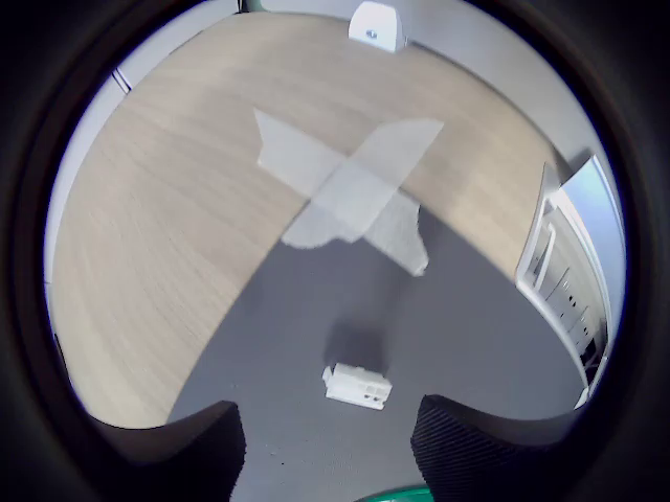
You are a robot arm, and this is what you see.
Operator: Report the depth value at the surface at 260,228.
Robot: Roughly 5.6 inches from the viewpoint.
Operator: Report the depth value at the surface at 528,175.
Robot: Roughly 5.9 inches from the viewpoint.
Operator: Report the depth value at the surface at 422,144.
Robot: Roughly 5.9 inches from the viewpoint.
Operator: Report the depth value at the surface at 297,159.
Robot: Roughly 5.8 inches from the viewpoint.
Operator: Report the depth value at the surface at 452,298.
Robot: Roughly 5.4 inches from the viewpoint.
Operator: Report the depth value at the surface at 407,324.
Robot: Roughly 5.3 inches from the viewpoint.
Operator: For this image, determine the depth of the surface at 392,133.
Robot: Approximately 5.9 inches.
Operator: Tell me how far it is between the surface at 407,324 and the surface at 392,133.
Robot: Looks like 4.1 inches.
